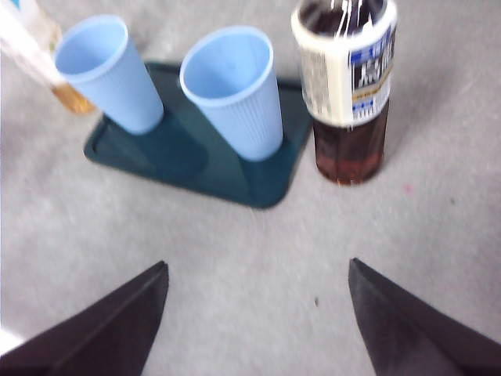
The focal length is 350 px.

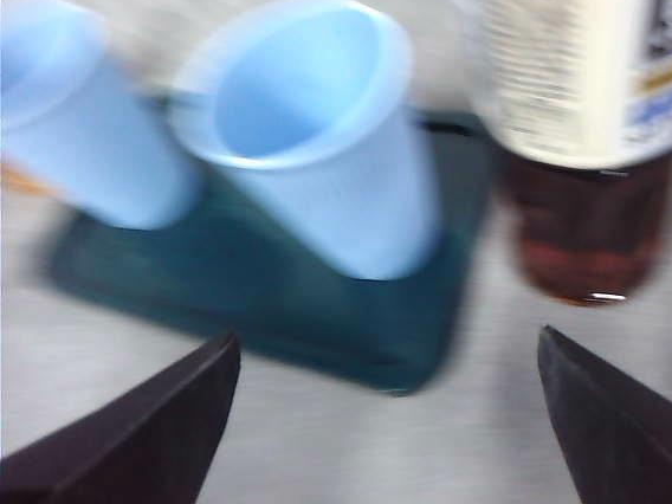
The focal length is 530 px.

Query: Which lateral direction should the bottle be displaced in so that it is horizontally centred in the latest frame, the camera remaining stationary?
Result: left
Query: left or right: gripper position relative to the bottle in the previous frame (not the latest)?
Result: left
